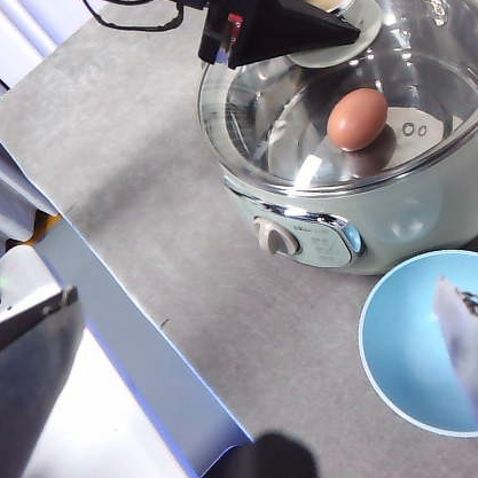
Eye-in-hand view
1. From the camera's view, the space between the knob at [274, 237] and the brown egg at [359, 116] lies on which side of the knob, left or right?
right
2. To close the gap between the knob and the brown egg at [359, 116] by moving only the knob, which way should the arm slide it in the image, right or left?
right
